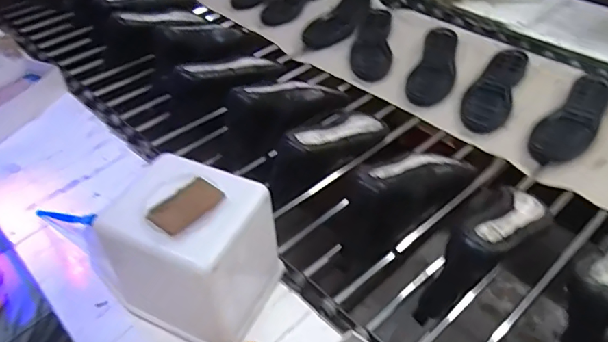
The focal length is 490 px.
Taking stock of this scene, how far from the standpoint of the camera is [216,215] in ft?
1.64

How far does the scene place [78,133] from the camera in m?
0.88

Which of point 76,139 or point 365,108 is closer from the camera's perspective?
point 76,139

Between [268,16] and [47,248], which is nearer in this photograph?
[47,248]

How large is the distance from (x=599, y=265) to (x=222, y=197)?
1.448 feet

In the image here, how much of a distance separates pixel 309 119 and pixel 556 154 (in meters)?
0.43

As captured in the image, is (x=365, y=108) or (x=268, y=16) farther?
(x=268, y=16)

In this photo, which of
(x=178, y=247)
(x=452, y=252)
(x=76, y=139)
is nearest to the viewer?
(x=178, y=247)

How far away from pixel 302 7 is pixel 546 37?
59.1cm

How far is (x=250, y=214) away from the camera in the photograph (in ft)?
1.68

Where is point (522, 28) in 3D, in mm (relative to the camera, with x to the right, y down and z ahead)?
(512, -335, 1146)

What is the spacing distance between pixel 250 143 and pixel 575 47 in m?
0.77

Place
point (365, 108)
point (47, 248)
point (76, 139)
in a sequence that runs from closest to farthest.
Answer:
point (47, 248) < point (76, 139) < point (365, 108)

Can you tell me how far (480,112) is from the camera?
0.92m

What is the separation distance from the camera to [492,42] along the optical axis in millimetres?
1079

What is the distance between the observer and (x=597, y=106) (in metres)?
0.90

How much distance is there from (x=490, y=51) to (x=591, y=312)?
0.66m

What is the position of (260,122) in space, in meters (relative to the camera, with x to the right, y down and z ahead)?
(-0.073, -0.082, 0.820)

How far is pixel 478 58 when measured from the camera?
1029 millimetres

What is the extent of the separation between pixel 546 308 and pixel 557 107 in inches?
14.80

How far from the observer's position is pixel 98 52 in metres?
1.15

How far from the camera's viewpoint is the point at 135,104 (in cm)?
102.7

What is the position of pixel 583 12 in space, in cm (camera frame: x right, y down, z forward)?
(66.0, -37.5, 115.3)
